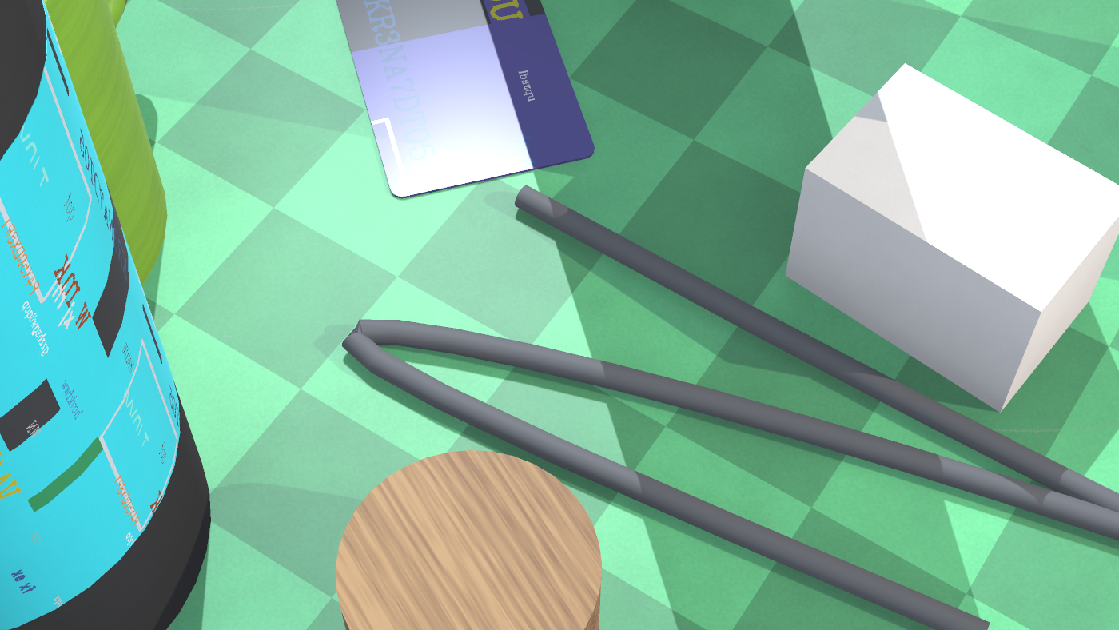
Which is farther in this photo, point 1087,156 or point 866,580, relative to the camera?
point 1087,156

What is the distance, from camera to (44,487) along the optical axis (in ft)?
1.03

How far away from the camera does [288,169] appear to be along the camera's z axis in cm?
45.6

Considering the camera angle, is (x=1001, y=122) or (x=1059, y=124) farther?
(x=1059, y=124)

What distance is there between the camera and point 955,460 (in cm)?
40.4

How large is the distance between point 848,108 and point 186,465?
7.89 inches

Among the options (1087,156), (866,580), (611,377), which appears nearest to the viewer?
(866,580)

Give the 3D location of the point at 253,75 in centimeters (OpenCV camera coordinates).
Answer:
(-8.2, -6.4, 47.4)

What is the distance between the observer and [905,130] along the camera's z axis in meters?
0.41

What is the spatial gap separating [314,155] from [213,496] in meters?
0.10

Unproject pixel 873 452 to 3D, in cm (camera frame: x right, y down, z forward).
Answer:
(7.1, 3.1, 40.5)

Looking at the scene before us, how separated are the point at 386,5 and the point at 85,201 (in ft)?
0.68

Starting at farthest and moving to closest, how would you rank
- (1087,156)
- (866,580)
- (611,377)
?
(1087,156) > (611,377) > (866,580)

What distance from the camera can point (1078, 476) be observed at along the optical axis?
40.1 cm

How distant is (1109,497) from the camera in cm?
39.7

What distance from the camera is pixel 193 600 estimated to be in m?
0.39

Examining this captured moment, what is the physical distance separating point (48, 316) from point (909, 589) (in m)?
0.20

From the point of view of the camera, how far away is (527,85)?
1.546ft

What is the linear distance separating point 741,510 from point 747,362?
40 millimetres

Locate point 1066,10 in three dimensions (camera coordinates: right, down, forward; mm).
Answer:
(139, -83, 487)

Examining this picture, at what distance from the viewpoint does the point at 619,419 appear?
415 millimetres
